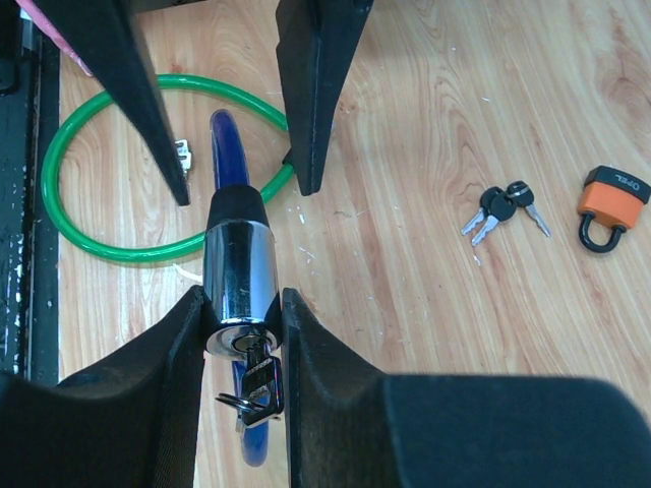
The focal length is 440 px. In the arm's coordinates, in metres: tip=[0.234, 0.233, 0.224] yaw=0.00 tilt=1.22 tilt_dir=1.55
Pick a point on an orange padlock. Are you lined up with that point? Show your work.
Orange padlock: at (617, 193)
Where the gripper would land if lowered straight down: (247, 298)
Error right in the picture ≈ 0.310 m
Error up in the picture ≈ 0.131 m
Picture right, in the arm's axes = (cos(yaw), sin(yaw)) = (cos(0.00), sin(0.00)) = (1.000, 0.000)
Picture up, in the arm's axes = (-sin(yaw), cos(yaw)) = (0.000, 1.000)
Move = error right × picture right + error up × picture up = 0.310 × (1.000, 0.000) + 0.131 × (0.000, 1.000) = (0.310, 0.131) m
Target = tip + move = (0.234, 0.233) + (0.310, 0.131) = (0.544, 0.364) m
Length of the move = √(0.310² + 0.131²) = 0.337 m
Lined up (within 0.02 m)? 0.337 ≥ 0.02, so no
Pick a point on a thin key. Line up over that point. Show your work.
Thin key: at (504, 207)
Where the gripper would land if lowered straight down: (247, 298)
Error right in the picture ≈ 0.218 m
Error up in the picture ≈ 0.123 m
Picture right, in the arm's axes = (cos(yaw), sin(yaw)) = (cos(0.00), sin(0.00)) = (1.000, 0.000)
Picture up, in the arm's axes = (-sin(yaw), cos(yaw)) = (0.000, 1.000)
Move = error right × picture right + error up × picture up = 0.218 × (1.000, 0.000) + 0.123 × (0.000, 1.000) = (0.218, 0.123) m
Target = tip + move = (0.234, 0.233) + (0.218, 0.123) = (0.452, 0.356) m
Length of the move = √(0.218² + 0.123²) = 0.250 m
Lined up before moving (within 0.02 m)? 0.250 ≥ 0.02, so no
